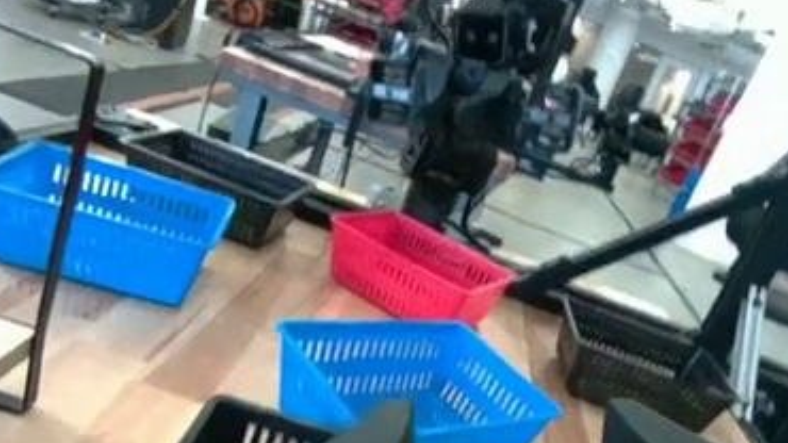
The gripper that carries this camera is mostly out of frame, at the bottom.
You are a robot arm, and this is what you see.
the blue basket located at (352, 363) camera range: 46 cm
the blue basket located at (352, 363) lateral offset from jaws: left by 8 cm
